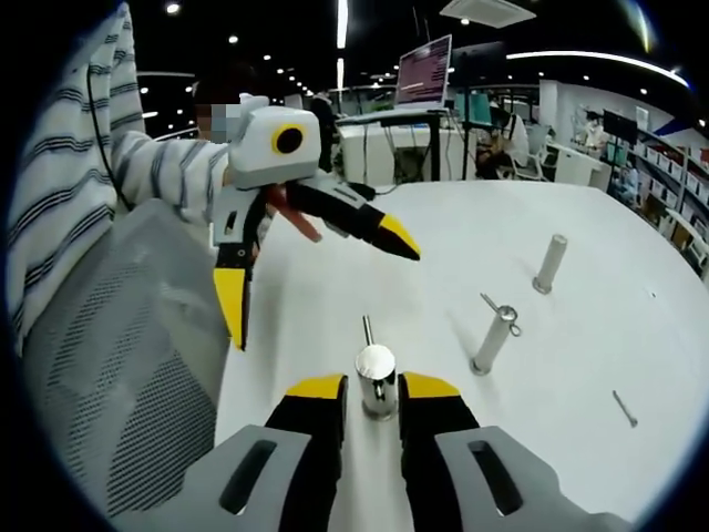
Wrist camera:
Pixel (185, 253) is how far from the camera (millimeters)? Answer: 202 mm
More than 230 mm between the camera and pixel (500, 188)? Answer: yes
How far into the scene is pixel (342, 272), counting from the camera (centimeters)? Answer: 26.7 cm
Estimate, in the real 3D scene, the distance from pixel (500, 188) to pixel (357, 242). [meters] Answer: 0.395 m
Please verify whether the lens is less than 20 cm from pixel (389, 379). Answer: yes
